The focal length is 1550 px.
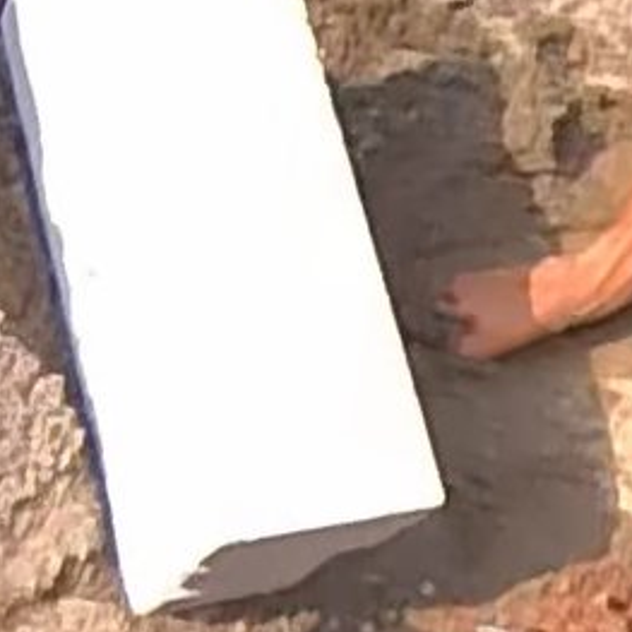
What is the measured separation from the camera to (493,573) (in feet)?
4.610

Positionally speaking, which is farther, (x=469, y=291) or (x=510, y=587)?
(x=469, y=291)

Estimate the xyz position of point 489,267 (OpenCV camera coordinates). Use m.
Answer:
(0.174, -0.048, 1.568)

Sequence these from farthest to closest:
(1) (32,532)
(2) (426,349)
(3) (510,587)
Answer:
(2) (426,349)
(3) (510,587)
(1) (32,532)

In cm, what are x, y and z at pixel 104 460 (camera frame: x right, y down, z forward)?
(-17.8, 12.2, 130.0)

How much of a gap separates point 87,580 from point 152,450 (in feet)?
0.416

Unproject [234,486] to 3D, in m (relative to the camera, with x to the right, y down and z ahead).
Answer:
(-0.068, 0.142, 1.279)

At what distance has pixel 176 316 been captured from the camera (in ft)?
4.329

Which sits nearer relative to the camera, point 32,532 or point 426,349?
point 32,532

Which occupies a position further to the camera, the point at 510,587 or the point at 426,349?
the point at 426,349

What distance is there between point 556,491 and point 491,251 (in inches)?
10.23

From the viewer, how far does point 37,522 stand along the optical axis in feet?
4.175

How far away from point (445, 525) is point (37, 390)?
40.1 centimetres

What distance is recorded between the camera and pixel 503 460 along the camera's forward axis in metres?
1.487

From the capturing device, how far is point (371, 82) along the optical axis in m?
1.673

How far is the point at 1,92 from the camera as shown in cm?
137.4

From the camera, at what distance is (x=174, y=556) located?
128.1cm

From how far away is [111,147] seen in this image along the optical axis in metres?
1.367

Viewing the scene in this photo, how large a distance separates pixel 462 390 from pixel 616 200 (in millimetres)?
245

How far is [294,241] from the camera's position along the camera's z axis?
1.337 metres

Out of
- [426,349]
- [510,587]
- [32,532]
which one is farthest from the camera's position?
[426,349]

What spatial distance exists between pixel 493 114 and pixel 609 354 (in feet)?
0.907

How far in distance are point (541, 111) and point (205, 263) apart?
1.474 ft
